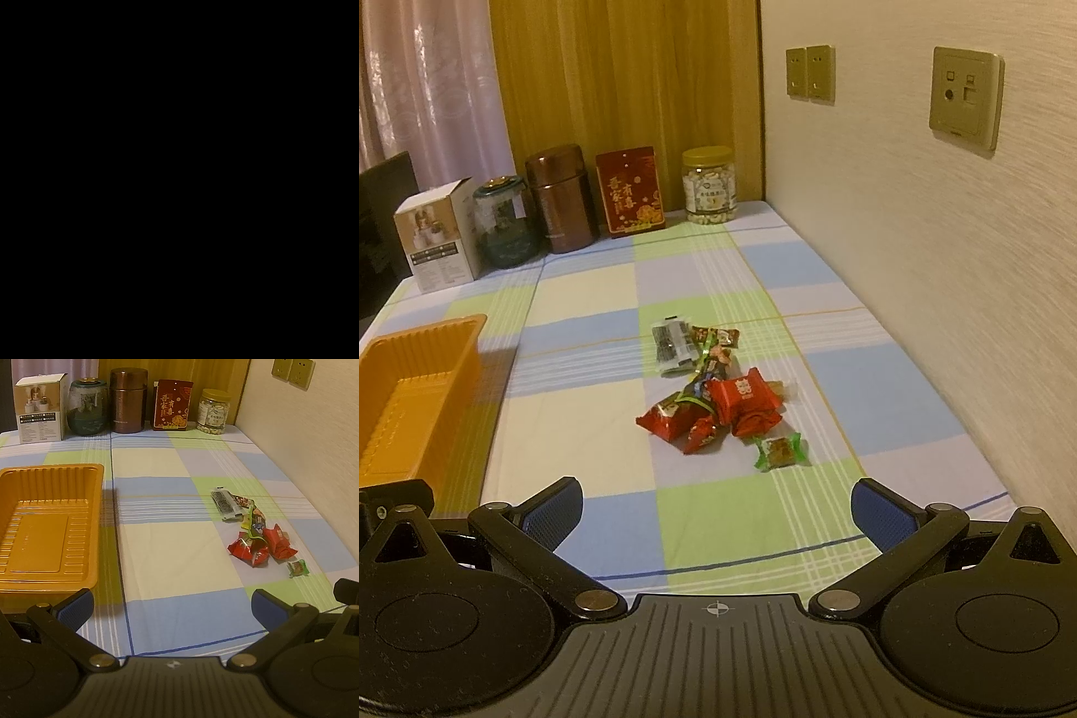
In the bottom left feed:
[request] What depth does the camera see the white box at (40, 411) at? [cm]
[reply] 50.9 centimetres
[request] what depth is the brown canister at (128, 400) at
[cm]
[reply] 59.8 centimetres
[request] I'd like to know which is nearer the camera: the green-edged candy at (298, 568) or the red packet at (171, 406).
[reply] the green-edged candy
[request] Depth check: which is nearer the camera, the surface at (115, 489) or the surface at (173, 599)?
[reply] the surface at (173, 599)
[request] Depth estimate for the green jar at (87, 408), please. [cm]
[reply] 57.1 centimetres
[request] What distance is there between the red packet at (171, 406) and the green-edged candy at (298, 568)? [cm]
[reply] 56.8 centimetres
